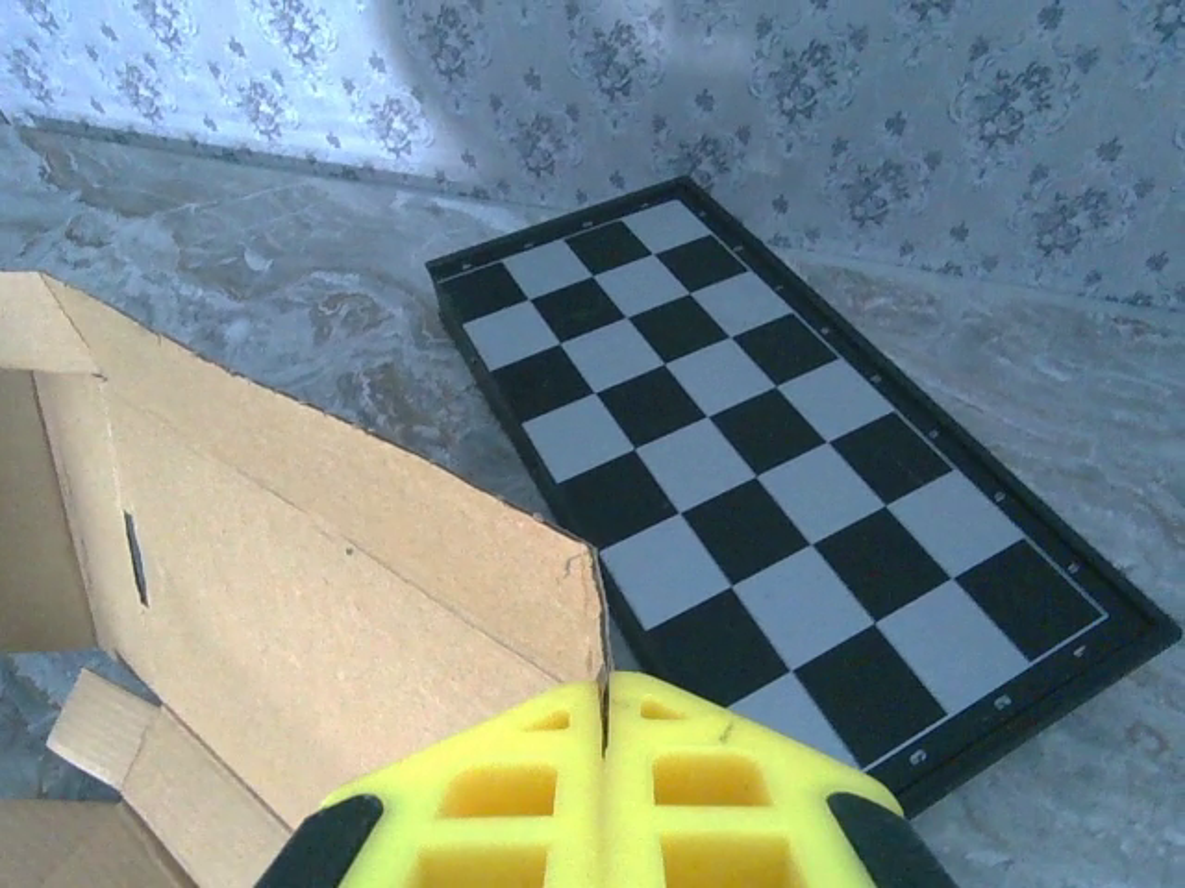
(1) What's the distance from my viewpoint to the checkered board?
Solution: approx. 295mm
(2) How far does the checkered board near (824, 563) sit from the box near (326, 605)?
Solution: approx. 198mm
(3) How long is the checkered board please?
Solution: approx. 358mm
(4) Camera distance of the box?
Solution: approx. 180mm
